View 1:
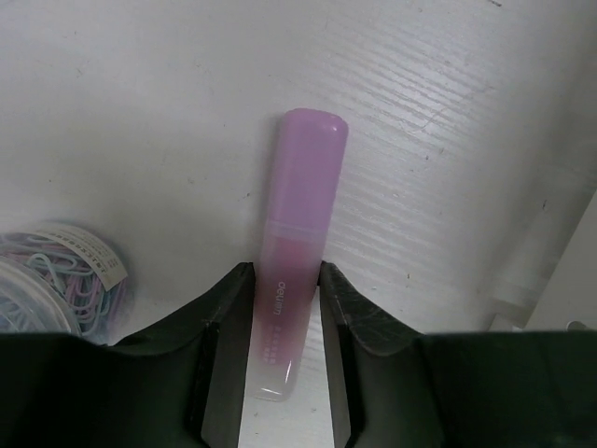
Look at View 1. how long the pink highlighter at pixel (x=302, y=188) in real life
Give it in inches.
4.4
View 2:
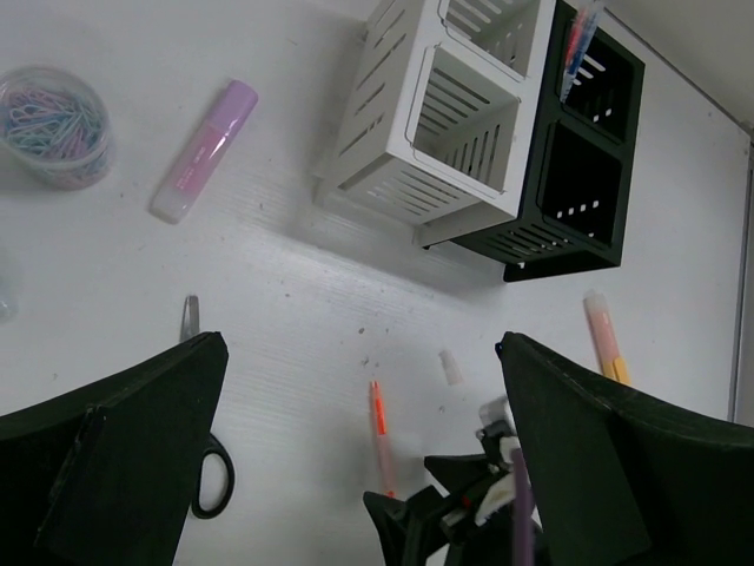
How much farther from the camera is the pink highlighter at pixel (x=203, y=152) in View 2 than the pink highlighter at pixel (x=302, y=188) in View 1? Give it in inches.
8.2
